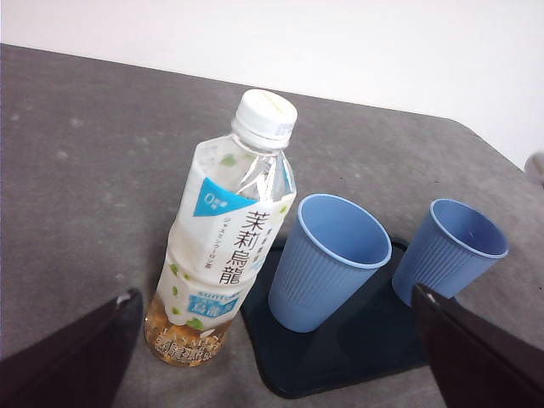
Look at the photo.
What does the jasmine tea bottle measure across?
a: 5.9 cm b: 3.4 cm

a

Give me the range from the camera to the jasmine tea bottle.
a: 22.2 cm b: 54.2 cm c: 34.7 cm d: 14.2 cm

a

